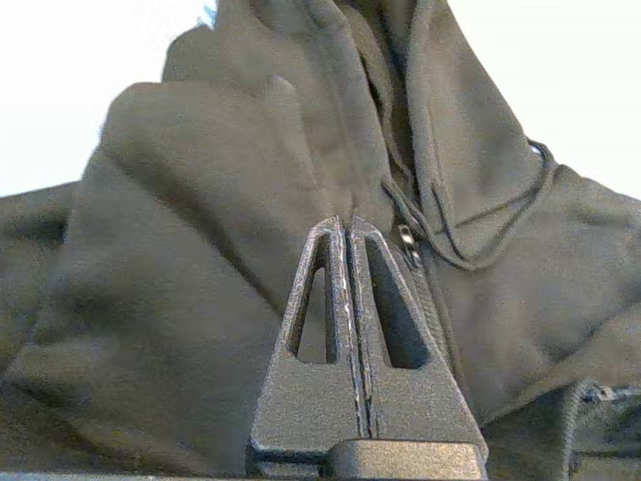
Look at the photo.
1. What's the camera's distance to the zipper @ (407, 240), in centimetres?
25.3
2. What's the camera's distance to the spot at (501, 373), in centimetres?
24.1
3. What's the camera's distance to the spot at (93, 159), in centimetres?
16.7
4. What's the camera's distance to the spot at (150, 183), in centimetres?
16.2
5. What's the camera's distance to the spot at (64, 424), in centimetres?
15.4
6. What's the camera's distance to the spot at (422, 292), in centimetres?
24.4
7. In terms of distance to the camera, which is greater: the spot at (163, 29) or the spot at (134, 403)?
spot at (163, 29)
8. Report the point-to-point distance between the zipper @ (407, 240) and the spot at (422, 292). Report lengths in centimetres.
3.1
